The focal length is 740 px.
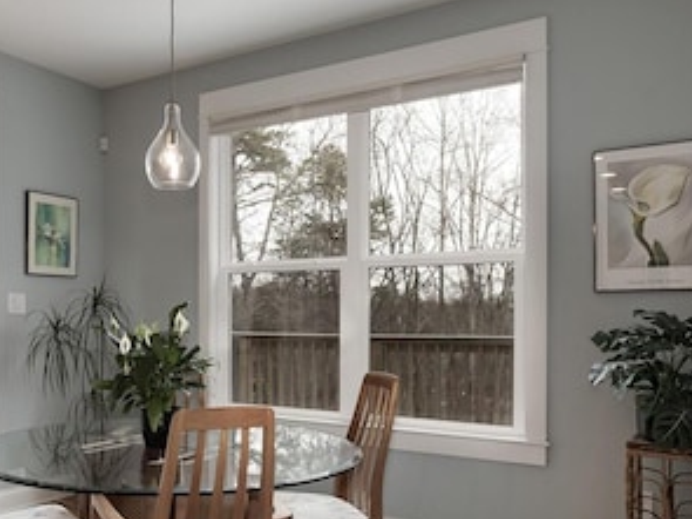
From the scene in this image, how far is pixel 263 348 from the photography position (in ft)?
14.4

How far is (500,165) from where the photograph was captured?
12.6ft

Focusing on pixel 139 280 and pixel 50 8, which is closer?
pixel 50 8

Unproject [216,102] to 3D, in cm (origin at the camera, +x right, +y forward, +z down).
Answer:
(-80, 450, -95)

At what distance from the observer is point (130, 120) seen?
4.90 metres

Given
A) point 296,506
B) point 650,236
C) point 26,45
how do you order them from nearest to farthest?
point 296,506, point 650,236, point 26,45

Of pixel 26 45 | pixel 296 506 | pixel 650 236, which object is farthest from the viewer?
pixel 26 45

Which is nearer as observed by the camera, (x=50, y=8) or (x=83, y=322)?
(x=50, y=8)

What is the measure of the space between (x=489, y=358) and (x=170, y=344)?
6.11 feet

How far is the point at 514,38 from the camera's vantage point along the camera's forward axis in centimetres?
373

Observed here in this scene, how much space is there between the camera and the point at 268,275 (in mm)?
4399

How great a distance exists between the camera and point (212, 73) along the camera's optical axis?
4577mm

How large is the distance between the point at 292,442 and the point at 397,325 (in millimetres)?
1311

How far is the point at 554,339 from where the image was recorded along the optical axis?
3.59 m

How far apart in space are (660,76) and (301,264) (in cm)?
193

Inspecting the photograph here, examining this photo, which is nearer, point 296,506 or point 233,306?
point 296,506

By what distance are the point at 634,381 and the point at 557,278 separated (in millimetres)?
724

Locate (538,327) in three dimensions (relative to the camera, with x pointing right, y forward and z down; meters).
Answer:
(0.86, 3.60, 0.33)

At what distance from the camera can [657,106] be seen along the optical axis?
11.4ft

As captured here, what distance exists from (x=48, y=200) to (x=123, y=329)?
0.97 m

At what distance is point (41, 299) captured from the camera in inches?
175

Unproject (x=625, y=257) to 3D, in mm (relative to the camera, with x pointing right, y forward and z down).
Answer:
(1172, 3460, 3)

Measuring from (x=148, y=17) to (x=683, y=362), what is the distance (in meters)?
3.00
